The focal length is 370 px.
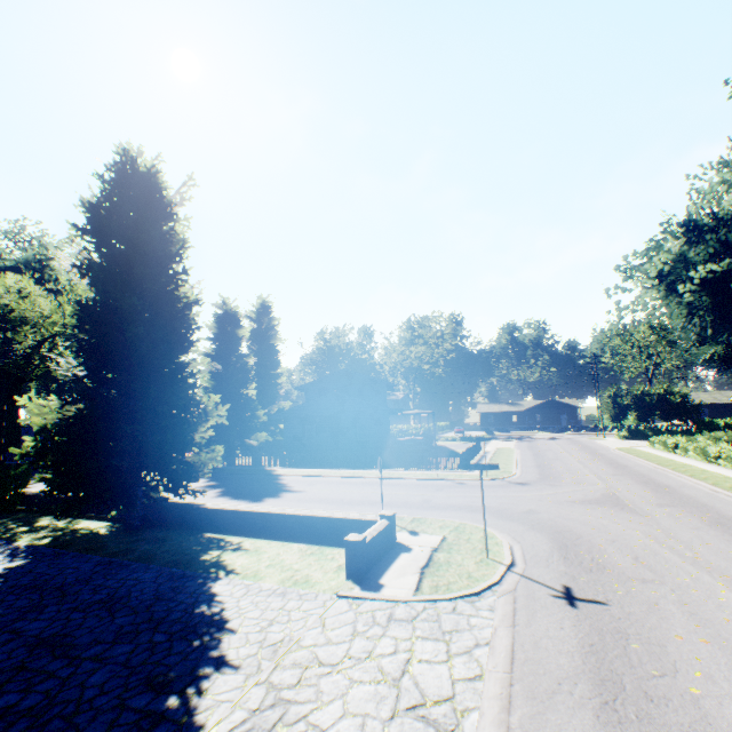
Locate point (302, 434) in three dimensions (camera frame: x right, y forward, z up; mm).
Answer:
(-6097, 35156, -6537)

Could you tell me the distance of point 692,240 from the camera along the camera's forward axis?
19.3m

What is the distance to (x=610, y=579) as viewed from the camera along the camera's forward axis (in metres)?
8.59

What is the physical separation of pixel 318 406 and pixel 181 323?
21.7 meters

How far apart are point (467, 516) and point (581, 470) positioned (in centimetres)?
1443

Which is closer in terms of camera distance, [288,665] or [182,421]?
[288,665]

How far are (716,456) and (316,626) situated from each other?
29679mm

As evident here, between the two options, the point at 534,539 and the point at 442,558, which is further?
the point at 534,539

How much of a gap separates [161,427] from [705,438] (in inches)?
1790

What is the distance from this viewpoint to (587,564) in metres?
9.49

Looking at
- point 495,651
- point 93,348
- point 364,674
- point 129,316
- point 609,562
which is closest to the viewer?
point 364,674

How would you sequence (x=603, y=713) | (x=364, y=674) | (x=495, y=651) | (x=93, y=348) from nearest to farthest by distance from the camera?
(x=603, y=713) → (x=364, y=674) → (x=495, y=651) → (x=93, y=348)

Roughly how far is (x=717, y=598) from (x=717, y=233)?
65.1ft

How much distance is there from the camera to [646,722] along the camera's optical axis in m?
4.62

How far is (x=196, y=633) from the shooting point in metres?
7.01

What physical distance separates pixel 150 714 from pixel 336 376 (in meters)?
41.0

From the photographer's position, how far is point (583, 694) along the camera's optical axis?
5.09 m

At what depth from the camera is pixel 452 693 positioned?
5.20m

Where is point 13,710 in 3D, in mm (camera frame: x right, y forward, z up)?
(-5035, 5223, -4921)

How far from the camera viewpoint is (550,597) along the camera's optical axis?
25.7 ft

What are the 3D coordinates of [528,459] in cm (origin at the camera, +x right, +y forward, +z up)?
(1396, 3134, -798)

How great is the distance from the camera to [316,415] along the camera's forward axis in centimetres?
3534

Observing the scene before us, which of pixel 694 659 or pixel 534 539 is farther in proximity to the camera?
pixel 534 539
